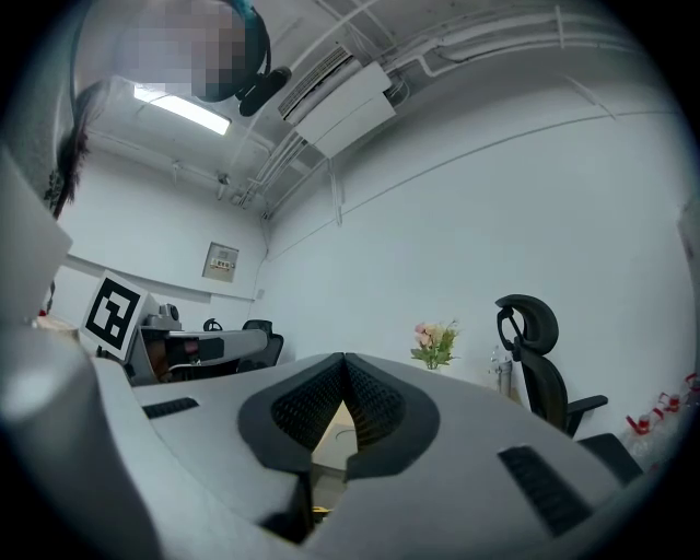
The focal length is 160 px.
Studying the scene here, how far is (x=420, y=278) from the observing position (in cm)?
94.0

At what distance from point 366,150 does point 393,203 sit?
0.940m

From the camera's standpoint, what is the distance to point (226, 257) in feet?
7.316

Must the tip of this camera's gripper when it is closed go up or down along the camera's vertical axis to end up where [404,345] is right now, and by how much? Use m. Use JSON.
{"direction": "down", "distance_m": 0.373}

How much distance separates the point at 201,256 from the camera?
6.378 ft

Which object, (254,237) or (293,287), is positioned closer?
(293,287)

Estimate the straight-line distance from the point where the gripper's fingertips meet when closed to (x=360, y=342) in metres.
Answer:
1.111

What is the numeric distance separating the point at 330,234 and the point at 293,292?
2.591 ft

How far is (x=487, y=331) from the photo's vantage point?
0.636 m

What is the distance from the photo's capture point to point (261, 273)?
256.6cm

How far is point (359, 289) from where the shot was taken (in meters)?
1.235

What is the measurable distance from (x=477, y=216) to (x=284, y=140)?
6.957ft

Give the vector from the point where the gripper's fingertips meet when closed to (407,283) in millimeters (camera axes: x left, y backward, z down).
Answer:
(-378, -883, 7)

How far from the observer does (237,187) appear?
2.154 meters

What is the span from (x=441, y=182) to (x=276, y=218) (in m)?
2.693

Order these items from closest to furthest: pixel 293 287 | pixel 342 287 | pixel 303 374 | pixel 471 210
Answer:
pixel 303 374
pixel 471 210
pixel 342 287
pixel 293 287

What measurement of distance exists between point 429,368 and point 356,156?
207.7cm

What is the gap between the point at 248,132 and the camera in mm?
1308

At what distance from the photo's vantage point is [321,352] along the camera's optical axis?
1.349 meters

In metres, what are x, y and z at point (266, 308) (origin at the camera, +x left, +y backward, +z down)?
(1.197, -2.256, 0.514)

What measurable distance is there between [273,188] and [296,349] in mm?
2438

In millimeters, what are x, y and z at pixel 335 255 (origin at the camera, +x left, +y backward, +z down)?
(115, -1505, -173)

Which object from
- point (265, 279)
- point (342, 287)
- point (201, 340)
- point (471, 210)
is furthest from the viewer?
point (265, 279)

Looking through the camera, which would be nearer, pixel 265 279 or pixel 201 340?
pixel 201 340

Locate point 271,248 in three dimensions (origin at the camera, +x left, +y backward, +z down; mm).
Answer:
(1263, -2586, -421)

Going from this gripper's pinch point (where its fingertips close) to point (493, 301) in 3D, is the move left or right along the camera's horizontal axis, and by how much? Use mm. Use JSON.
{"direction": "right", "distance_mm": 722}

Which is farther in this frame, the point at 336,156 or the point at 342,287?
the point at 336,156
